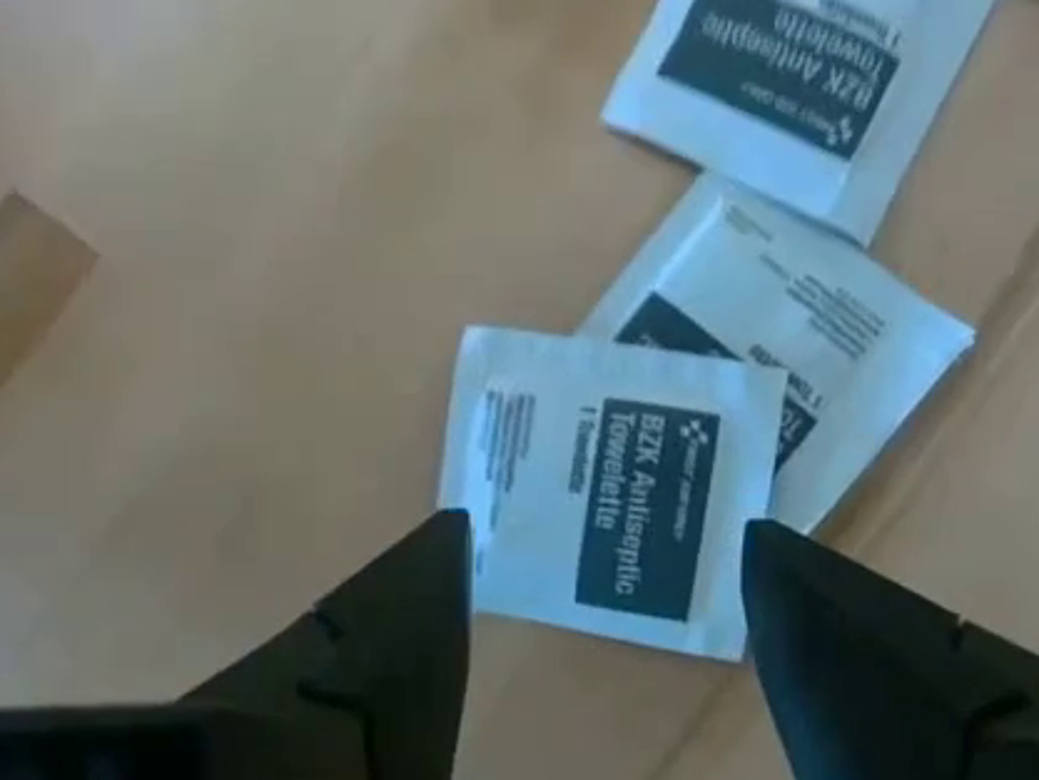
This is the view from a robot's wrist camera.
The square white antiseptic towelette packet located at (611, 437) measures 5.7 centimetres across.
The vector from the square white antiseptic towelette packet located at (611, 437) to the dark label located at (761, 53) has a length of 7.3 centimetres.
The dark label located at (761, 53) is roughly 2.1 centimetres across.
